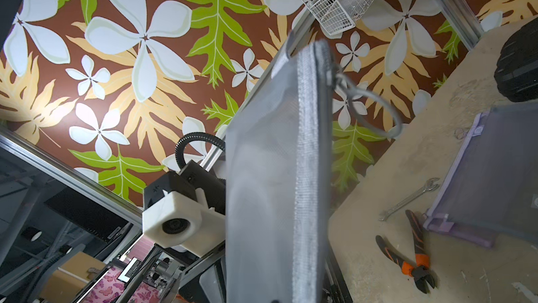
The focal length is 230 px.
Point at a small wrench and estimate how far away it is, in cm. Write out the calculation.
Location: (429, 187)
Endpoints: (379, 216), (434, 183)
Span in pixels = sqrt((434 - 379)^2 + (216 - 183)^2) = 64 px
True span: about 13.8 cm
Depth = focal length * true span / span in pixels = 230 * 13.8 / 64 = 49.6 cm
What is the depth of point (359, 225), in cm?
59.8
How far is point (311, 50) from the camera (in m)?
0.080
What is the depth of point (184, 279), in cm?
21.3
